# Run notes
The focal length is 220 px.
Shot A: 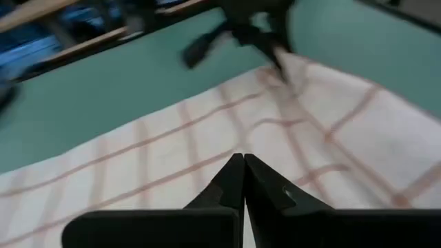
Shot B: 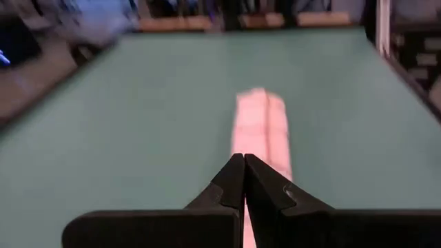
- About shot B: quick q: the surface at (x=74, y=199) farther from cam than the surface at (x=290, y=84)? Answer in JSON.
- {"estimate": false}
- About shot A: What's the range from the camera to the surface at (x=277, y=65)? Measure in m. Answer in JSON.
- {"estimate_m": 0.25}
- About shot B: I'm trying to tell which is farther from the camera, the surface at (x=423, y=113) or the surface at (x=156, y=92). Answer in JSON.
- {"estimate": "surface at (x=156, y=92)"}
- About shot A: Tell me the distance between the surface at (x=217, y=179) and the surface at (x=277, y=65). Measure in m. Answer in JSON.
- {"estimate_m": 0.20}
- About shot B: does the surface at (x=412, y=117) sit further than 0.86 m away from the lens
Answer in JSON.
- {"estimate": false}
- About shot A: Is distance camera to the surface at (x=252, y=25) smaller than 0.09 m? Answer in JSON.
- {"estimate": false}
